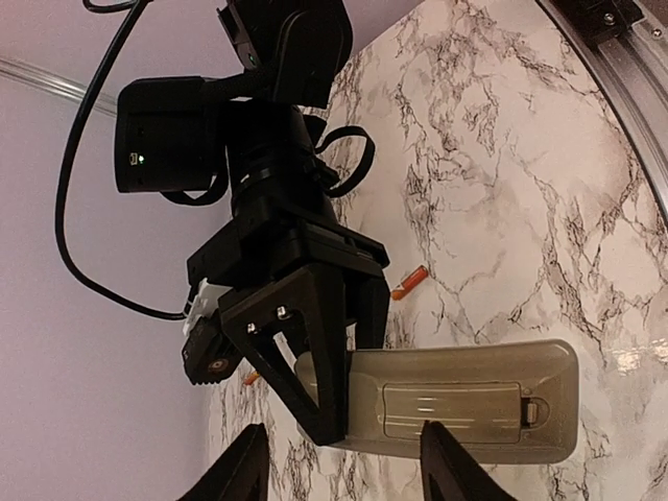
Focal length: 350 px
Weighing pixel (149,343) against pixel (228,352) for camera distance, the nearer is pixel (228,352).
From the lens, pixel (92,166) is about 0.605 metres away.
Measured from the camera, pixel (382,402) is 0.138 metres away.
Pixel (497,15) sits 0.321 metres from the camera.
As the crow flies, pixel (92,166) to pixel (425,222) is 0.686 metres.
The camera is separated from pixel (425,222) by 0.337 metres.
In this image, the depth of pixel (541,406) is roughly 0.104 metres.
